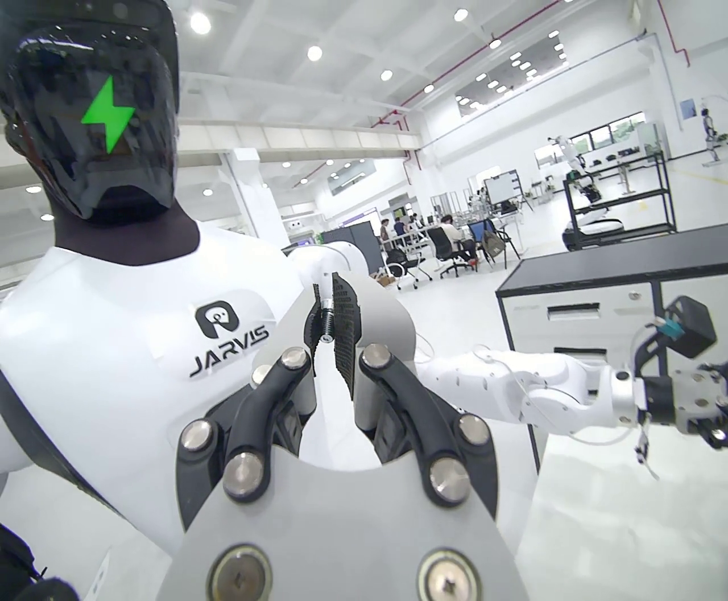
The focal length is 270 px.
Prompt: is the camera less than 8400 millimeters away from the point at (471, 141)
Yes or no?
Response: Yes

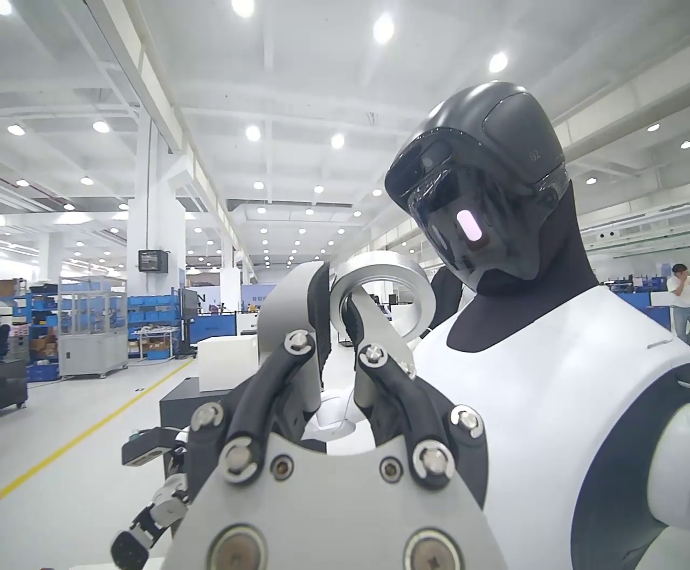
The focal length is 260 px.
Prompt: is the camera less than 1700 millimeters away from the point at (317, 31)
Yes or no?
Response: No

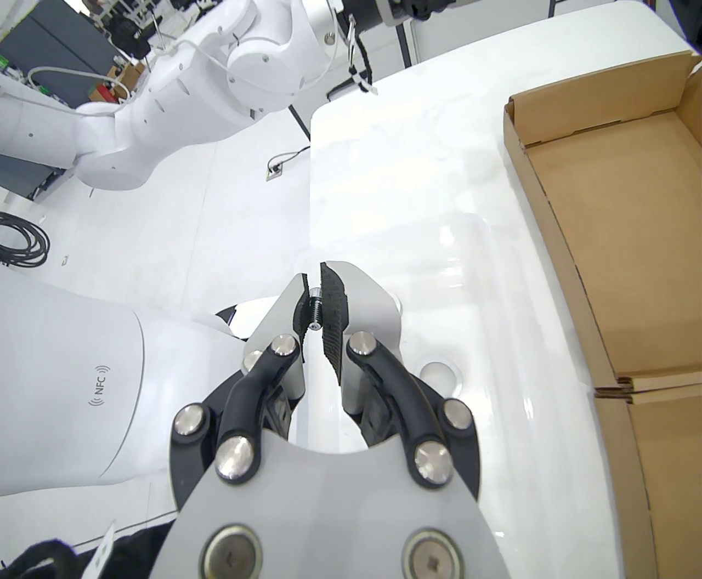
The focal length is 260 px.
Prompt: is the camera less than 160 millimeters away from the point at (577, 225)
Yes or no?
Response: No

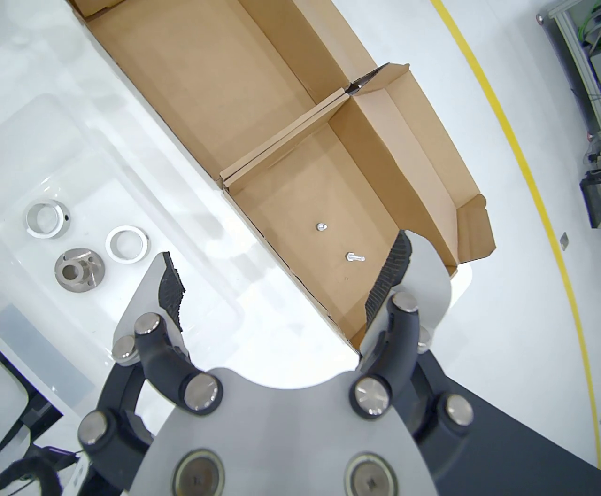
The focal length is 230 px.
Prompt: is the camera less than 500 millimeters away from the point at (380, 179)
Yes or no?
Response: Yes

